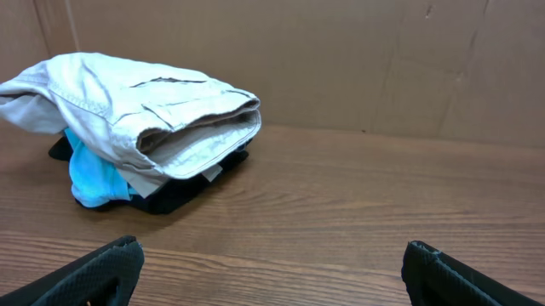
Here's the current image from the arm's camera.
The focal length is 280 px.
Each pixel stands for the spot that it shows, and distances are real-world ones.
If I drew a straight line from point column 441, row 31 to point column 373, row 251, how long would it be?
448 mm
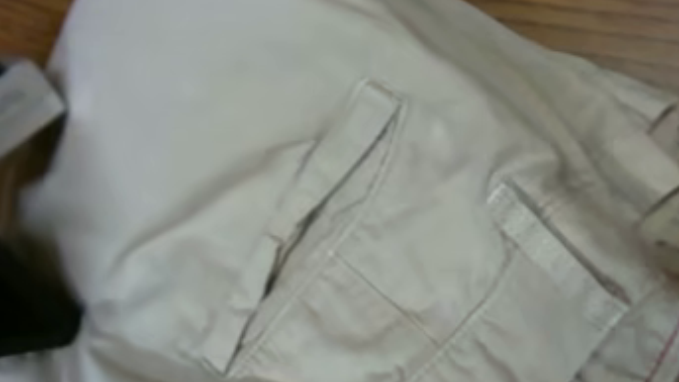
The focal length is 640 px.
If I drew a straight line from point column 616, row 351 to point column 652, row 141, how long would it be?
78 mm
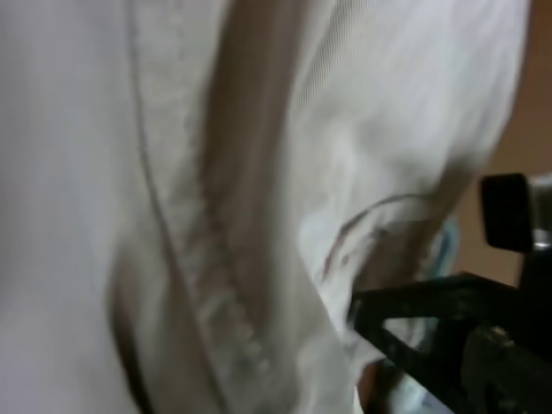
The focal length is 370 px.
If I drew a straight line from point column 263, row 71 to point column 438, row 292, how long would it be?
129 mm
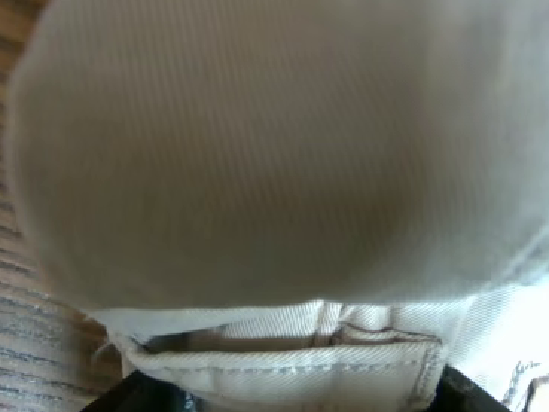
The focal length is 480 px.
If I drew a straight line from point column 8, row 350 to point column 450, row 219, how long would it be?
84 mm
